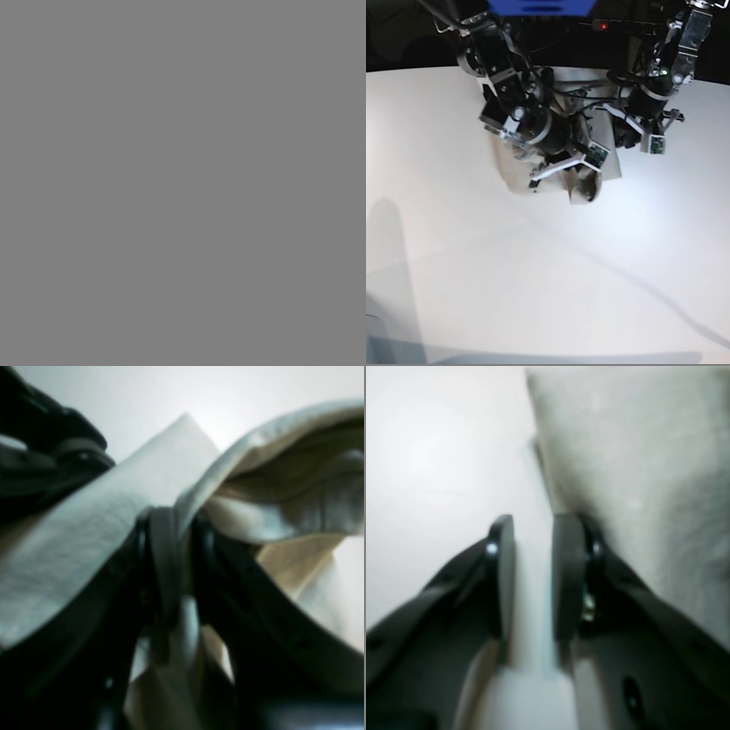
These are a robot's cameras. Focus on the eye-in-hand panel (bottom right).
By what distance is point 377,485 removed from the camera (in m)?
0.113

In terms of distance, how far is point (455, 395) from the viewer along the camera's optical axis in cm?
12.7

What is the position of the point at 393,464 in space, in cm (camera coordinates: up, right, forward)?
(3.3, -6.1, 11.5)

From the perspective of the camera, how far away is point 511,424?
129 mm

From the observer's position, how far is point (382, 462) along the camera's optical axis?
11.5cm

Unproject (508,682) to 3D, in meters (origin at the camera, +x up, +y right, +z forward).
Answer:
(-0.048, -0.014, 0.105)

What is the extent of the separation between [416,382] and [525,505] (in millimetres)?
71

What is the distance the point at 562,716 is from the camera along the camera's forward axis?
4.13 inches

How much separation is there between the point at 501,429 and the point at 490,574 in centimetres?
7.1

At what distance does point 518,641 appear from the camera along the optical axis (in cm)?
10.9

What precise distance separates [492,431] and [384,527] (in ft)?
0.194

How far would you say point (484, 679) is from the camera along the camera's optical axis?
105mm

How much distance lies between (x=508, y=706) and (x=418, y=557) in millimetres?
63

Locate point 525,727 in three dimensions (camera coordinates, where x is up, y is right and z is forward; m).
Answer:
(-0.063, -0.008, 0.102)

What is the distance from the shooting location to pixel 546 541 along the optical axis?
119 millimetres

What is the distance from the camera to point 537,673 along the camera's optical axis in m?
0.107

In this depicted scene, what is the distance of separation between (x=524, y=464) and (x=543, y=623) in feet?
0.216

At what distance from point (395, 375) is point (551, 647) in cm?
12.9
